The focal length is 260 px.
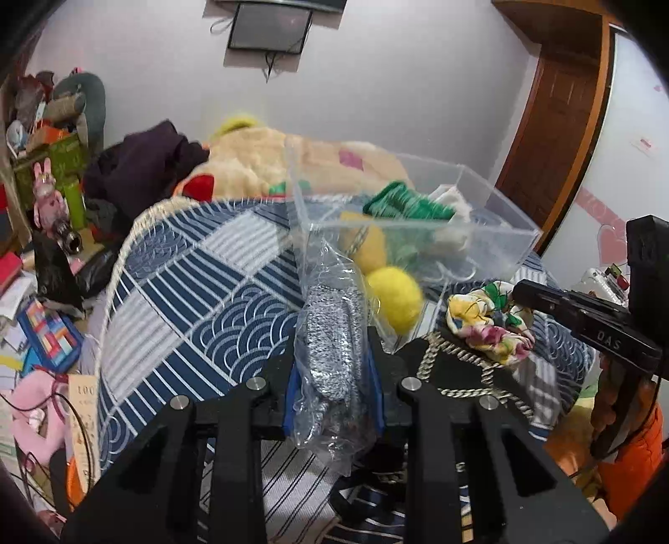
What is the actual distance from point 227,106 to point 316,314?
1526mm

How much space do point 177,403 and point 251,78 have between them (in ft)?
5.09

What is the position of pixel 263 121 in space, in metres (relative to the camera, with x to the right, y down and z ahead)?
(-0.416, -0.870, 1.278)

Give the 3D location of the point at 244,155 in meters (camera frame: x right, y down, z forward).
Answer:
(-0.251, -0.322, 0.634)

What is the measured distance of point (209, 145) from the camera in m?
0.65

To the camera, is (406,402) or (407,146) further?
(407,146)

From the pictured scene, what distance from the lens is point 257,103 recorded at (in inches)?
46.80

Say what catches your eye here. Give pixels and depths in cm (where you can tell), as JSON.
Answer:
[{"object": "chain strap", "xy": [460, 377]}, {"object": "yellow felt ball", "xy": [395, 295], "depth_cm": 16.5}, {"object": "large beige plush", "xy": [268, 163], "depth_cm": 63.7}, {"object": "clear plastic bin", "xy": [494, 234]}]

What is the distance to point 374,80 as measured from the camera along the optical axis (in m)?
1.26

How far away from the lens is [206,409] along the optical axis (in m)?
0.07

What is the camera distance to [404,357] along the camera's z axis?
0.475 ft

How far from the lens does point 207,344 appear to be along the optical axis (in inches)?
6.15

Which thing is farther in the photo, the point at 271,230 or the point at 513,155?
the point at 513,155

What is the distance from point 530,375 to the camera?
16.7 centimetres

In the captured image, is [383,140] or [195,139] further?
[383,140]

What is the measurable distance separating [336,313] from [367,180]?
9.94 inches

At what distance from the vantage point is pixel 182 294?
0.594ft

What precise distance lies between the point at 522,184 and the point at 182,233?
240.3cm
